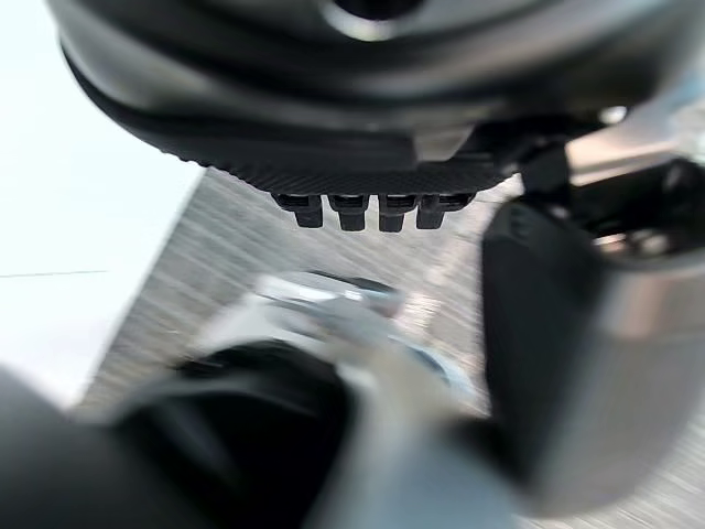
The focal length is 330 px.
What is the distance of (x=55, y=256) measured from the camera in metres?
0.393

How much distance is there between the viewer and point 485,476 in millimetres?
59

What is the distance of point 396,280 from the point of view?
61.6cm

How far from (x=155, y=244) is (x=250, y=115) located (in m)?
0.640

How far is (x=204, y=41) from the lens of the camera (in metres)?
0.039

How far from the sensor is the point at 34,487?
0.050 meters

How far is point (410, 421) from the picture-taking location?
76 millimetres

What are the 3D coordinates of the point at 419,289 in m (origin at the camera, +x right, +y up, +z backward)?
(0.098, -0.014, -0.618)

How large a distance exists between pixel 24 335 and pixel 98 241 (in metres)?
0.143

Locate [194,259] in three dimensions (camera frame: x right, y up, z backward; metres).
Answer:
(-0.322, 0.042, -0.613)

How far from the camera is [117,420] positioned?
6.8 centimetres

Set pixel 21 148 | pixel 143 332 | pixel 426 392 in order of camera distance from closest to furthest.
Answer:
pixel 426 392, pixel 21 148, pixel 143 332

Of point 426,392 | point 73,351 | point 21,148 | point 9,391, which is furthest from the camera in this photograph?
point 73,351

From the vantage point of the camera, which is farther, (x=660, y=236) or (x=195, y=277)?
(x=195, y=277)

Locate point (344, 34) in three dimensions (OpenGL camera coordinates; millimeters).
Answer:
(-3, 29, -38)

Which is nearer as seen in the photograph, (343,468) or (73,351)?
(343,468)

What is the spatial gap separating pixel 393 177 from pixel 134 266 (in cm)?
63.4

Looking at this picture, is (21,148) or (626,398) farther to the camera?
(21,148)

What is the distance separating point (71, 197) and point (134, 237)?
149 millimetres

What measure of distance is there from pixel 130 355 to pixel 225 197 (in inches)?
13.94

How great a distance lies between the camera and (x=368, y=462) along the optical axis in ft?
0.228

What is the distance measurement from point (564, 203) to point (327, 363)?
69 mm

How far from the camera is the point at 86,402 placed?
25.19 inches
